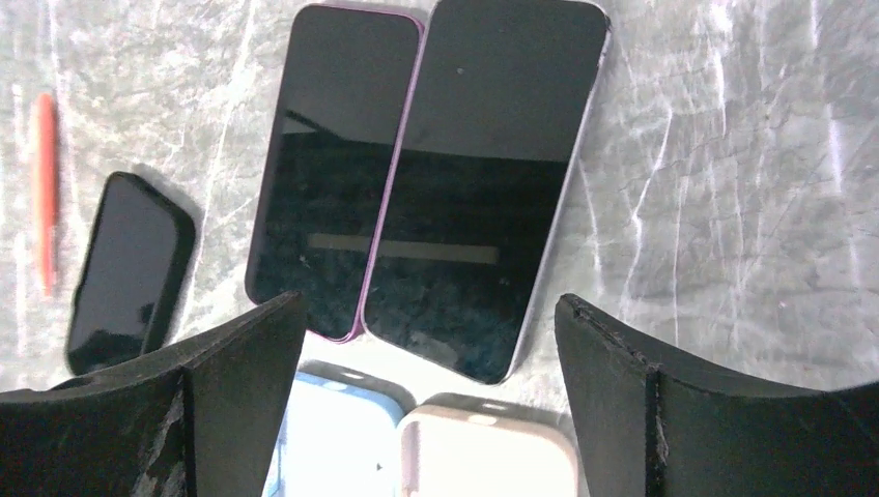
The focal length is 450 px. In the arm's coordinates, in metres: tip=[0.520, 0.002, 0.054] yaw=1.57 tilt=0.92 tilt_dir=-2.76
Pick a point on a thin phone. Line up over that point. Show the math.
Thin phone: pixel (514, 51)
Going straight down, the gripper lands at: (470, 290)
Error right in the picture: about 0.018 m
Error up in the picture: about 0.090 m
Picture right, in the arm's axes = (cos(yaw), sin(yaw)) = (cos(1.57), sin(1.57)) = (0.001, 1.000)
Picture up, in the arm's axes = (-sin(yaw), cos(yaw)) = (-1.000, 0.001)
Move = error right * picture right + error up * picture up = 0.018 * (0.001, 1.000) + 0.090 * (-1.000, 0.001) = (-0.090, 0.018) m
Target = tip + move = (0.520, 0.002) + (-0.090, 0.018) = (0.430, 0.020) m
Distance to move = sqrt((-0.090)^2 + 0.018^2) = 0.092 m
Lined up before moving (within 0.02 m)? 0.092 >= 0.02, so no
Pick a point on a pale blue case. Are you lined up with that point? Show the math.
Pale blue case: pixel (337, 455)
Going straight down, the gripper lands at: (470, 290)
Error right in the picture: about -0.073 m
Error up in the picture: about -0.086 m
Picture right, in the arm's axes = (cos(yaw), sin(yaw)) = (cos(1.57), sin(1.57)) = (0.001, 1.000)
Picture up, in the arm's axes = (-sin(yaw), cos(yaw)) = (-1.000, 0.001)
Move = error right * picture right + error up * picture up = -0.073 * (0.001, 1.000) + (-0.086) * (-1.000, 0.001) = (0.086, -0.073) m
Target = tip + move = (0.520, 0.002) + (0.086, -0.073) = (0.606, -0.071) m
Distance to move = sqrt(0.086^2 + (-0.073)^2) = 0.113 m
Lined up (within 0.02 m)? 0.113 >= 0.02, so no
